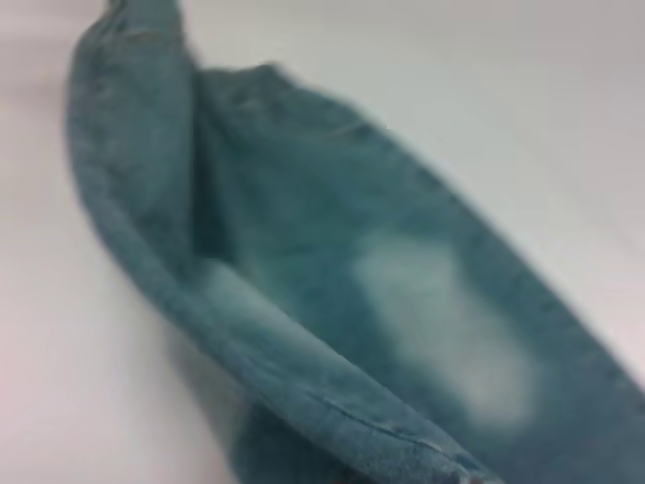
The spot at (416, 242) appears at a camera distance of 47.9 cm.
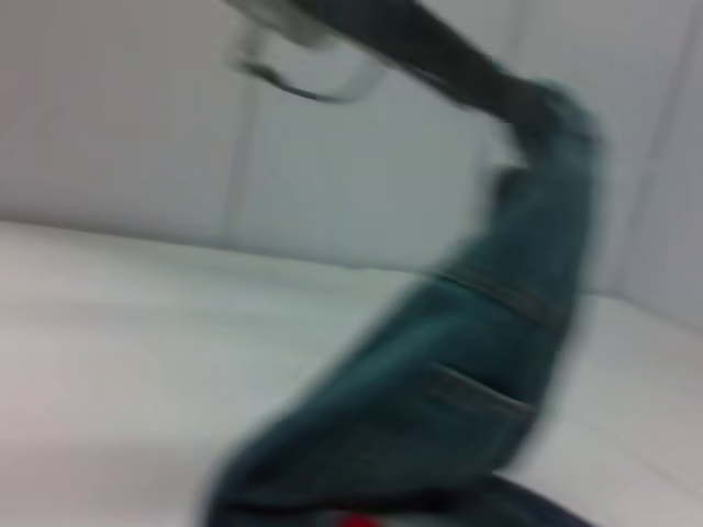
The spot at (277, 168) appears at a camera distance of 90.0 cm.
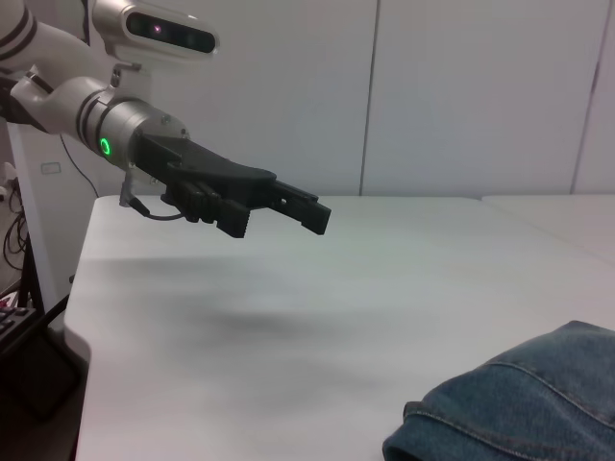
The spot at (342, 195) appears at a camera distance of 91.9 cm.
